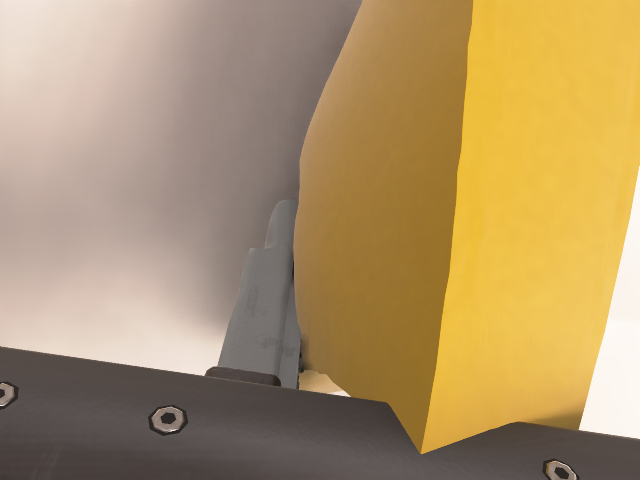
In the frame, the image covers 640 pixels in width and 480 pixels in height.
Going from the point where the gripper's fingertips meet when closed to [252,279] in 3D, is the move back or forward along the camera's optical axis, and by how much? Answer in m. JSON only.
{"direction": "back", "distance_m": 0.044}

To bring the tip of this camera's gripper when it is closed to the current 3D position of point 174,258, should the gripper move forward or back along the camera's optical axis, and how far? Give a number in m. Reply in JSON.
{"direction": "forward", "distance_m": 0.022}

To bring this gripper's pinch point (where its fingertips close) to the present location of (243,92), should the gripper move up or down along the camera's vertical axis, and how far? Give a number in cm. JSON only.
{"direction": "up", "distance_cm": 4.1}

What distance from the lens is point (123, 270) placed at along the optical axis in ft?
0.62

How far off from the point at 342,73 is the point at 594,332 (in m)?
0.06

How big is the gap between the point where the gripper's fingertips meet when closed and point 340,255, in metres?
0.07

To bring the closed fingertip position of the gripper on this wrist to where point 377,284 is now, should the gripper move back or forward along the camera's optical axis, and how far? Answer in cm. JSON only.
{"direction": "back", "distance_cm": 8.2}

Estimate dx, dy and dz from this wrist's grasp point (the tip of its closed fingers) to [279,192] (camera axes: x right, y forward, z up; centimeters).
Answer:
(-1.7, 1.0, 1.4)

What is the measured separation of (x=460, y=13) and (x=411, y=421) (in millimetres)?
53

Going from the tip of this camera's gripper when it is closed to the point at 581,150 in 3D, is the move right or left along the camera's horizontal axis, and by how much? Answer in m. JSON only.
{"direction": "right", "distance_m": 0.031}

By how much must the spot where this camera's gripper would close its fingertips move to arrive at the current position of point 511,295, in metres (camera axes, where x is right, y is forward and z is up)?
(0.021, -0.090, -0.008)

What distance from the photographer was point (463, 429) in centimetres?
7.5

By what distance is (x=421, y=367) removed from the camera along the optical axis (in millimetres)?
73

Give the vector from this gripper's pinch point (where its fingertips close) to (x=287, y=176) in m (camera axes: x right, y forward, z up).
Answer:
(-0.015, 0.007, 0.019)

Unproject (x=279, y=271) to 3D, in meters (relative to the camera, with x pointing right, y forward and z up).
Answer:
(-0.009, 0.124, -0.007)

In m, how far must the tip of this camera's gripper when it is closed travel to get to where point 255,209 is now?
0.03

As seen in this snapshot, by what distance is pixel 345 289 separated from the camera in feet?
0.30

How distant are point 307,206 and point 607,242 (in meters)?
0.05

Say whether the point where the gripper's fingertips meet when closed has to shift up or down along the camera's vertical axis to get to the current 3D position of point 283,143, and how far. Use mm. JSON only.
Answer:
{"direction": "up", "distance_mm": 28}

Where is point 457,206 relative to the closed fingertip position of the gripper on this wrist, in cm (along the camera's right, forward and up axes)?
(1.2, -9.5, 0.3)
